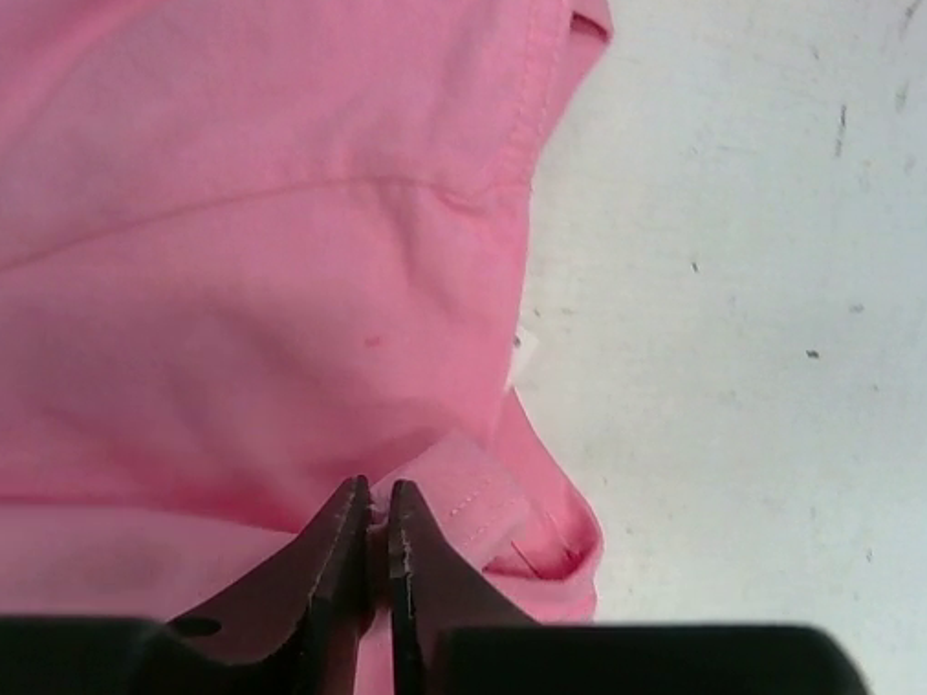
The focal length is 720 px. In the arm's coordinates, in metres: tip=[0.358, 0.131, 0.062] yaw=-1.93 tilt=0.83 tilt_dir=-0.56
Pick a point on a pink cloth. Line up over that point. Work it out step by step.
Pink cloth: at (174, 233)
Spot straight below the gripper: (358, 477)
Offset right in the image ≈ -0.043 m
Offset up in the image ≈ 0.058 m
Image right, in the arm's axes = (cos(yaw), sin(yaw)) = (cos(-1.93), sin(-1.93)) = (-0.352, -0.936)
Image up, in the arm's axes = (-sin(yaw), cos(yaw)) = (0.936, -0.352)
Move = offset right · image right + offset up · image up = -0.043 · (-0.352, -0.936) + 0.058 · (0.936, -0.352) = (0.069, 0.020) m
New position = tip + move = (0.358, 0.131) + (0.069, 0.020) = (0.427, 0.151) m
Distance to move = √(0.069² + 0.020²) = 0.072 m
Lined up before the move (within 0.02 m)? 0.072 ≥ 0.02, so no
